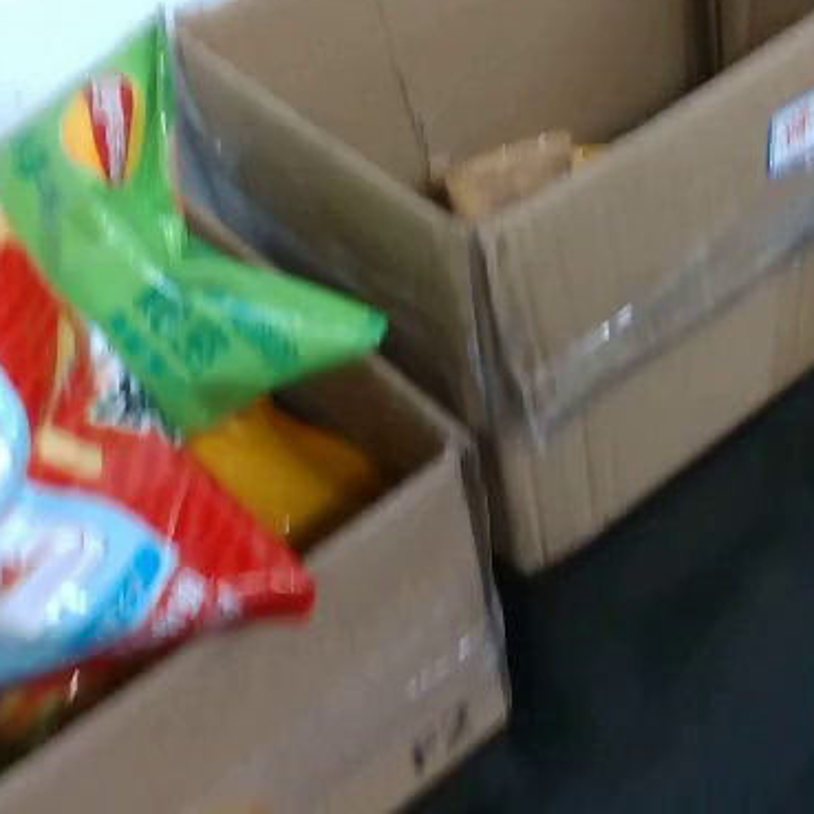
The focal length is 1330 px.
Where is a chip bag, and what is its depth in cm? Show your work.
Position in the image: (210, 329)
Opposite edges: (64, 92), (280, 385)
Span in the image = √((280 - 64)² + (385 - 92)²) = 364 px
True span ≈ 10.4 cm
Depth = focal length × true span / span in the image = 1330 × 10.4 / 364 = 38.0 cm
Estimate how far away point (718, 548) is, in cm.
50.2
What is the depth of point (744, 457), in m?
0.534
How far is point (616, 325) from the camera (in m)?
0.437
